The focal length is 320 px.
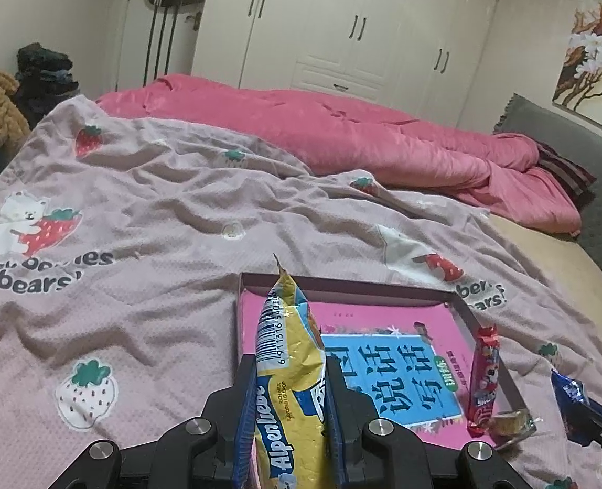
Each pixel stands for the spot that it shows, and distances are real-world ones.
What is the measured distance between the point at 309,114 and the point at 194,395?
768mm

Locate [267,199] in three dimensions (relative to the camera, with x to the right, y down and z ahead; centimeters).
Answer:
(-5.4, -7.3, 51.4)

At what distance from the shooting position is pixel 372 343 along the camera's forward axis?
33.7 centimetres

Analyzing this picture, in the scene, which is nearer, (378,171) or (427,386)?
(427,386)

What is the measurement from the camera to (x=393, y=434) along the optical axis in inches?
2.77

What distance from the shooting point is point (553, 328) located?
1.354 ft

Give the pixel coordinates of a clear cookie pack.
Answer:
(510, 423)

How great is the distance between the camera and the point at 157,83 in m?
1.195

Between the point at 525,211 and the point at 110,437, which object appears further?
the point at 525,211

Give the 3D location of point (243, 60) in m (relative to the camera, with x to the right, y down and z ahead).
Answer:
(-0.441, -1.469, 2.240)

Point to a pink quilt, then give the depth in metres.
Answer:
[353,132], 0.802 metres

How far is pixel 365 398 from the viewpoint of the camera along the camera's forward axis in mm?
90

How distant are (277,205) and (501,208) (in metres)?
0.859

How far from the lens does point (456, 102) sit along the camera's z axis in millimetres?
2634

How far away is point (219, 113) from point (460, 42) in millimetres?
2748

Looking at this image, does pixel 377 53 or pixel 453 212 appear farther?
pixel 377 53

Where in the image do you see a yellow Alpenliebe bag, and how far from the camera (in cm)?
(295,426), 9.1 cm

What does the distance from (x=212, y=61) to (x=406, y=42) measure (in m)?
1.593

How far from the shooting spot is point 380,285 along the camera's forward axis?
0.388 m

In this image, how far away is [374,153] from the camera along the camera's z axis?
0.769 meters
